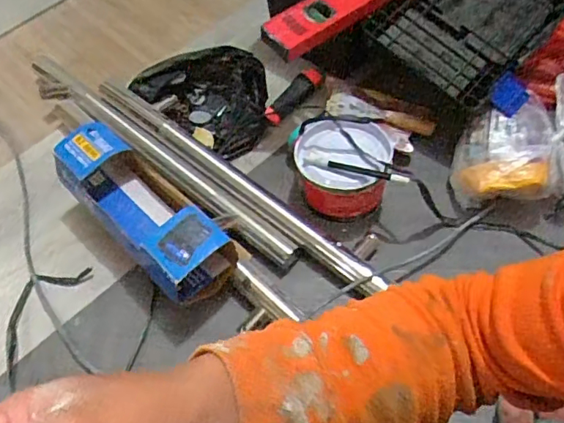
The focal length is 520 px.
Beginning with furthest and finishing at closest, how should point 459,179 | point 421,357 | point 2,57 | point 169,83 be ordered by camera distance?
point 2,57 > point 169,83 > point 459,179 > point 421,357

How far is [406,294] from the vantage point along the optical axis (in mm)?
337

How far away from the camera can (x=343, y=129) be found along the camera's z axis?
0.745 meters

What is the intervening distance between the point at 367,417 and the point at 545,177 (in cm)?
53.4

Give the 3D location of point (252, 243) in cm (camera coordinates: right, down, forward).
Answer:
(-4.1, 4.4, 71.7)

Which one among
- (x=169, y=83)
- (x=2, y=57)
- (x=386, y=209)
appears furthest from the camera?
(x=2, y=57)

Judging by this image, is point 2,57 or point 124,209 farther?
point 2,57

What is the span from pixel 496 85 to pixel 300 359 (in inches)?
25.12

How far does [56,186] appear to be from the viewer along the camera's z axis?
0.797 meters

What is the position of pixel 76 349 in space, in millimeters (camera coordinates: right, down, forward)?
(-267, 179, 674)

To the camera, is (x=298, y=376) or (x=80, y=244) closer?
(x=298, y=376)

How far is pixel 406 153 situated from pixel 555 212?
221mm

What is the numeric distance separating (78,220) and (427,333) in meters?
0.607

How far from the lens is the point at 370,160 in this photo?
0.697 meters

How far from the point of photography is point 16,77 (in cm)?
101.3

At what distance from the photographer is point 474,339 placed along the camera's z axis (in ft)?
1.042

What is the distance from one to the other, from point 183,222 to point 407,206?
0.349 meters

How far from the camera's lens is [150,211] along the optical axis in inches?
28.14

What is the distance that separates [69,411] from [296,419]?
0.106 metres

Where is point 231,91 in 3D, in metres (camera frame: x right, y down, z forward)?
(-0.086, -0.204, 0.879)

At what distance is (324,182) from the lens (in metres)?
0.699

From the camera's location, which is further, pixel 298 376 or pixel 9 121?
pixel 9 121

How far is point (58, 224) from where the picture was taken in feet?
2.568
